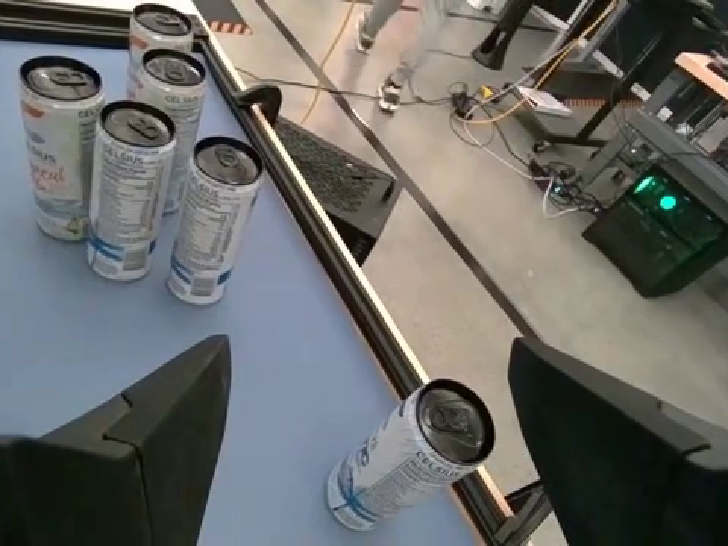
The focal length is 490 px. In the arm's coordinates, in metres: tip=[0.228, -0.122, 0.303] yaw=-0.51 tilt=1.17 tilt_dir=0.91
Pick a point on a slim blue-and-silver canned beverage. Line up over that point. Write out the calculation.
Slim blue-and-silver canned beverage: pixel (429, 445)
Going straight down, the gripper lands: below the image
Error right in the image ~ 0.101 m
Error up in the image ~ 0.065 m
Image right, in the arm's axes = (cos(yaw), sin(yaw)) = (cos(-0.51), sin(-0.51)) = (0.873, -0.488)
Image up, in the arm's axes = (-sin(yaw), cos(yaw)) = (0.488, 0.873)
Move = error right * image right + error up * image up = 0.101 * (0.873, -0.488) + 0.065 * (0.488, 0.873) = (0.120, 0.007) m
New position = tip + move = (0.228, -0.122) + (0.120, 0.007) = (0.348, -0.115) m
Length of the move = sqrt(0.120**2 + 0.007**2) = 0.120 m
Already lined up (within 0.02 m)? 0.120 >= 0.02, so no
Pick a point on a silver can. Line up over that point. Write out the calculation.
Silver can: pixel (62, 96)
Going straight down, the gripper lands: below the image
Error right in the image ~ -0.173 m
Error up in the image ~ 0.275 m
Image right, in the arm's axes = (cos(yaw), sin(yaw)) = (cos(-0.51), sin(-0.51)) = (0.873, -0.488)
Image up, in the arm's axes = (-sin(yaw), cos(yaw)) = (0.488, 0.873)
Move = error right * image right + error up * image up = -0.173 * (0.873, -0.488) + 0.275 * (0.488, 0.873) = (-0.017, 0.324) m
New position = tip + move = (0.228, -0.122) + (-0.017, 0.324) = (0.211, 0.202) m
Length of the move = sqrt((-0.017)**2 + 0.324**2) = 0.324 m
Already lined up (within 0.02 m)? 0.324 >= 0.02, so no
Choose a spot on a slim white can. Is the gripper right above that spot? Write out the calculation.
Slim white can: pixel (170, 88)
Going straight down, the gripper lands: below the image
Error right in the image ~ -0.111 m
Error up in the image ~ 0.333 m
Image right, in the arm's axes = (cos(yaw), sin(yaw)) = (cos(-0.51), sin(-0.51)) = (0.873, -0.488)
Image up, in the arm's axes = (-sin(yaw), cos(yaw)) = (0.488, 0.873)
Move = error right * image right + error up * image up = -0.111 * (0.873, -0.488) + 0.333 * (0.488, 0.873) = (0.066, 0.345) m
New position = tip + move = (0.228, -0.122) + (0.066, 0.345) = (0.294, 0.223) m
Length of the move = sqrt(0.066**2 + 0.345**2) = 0.351 m
Lined up (within 0.02 m)? 0.351 >= 0.02, so no
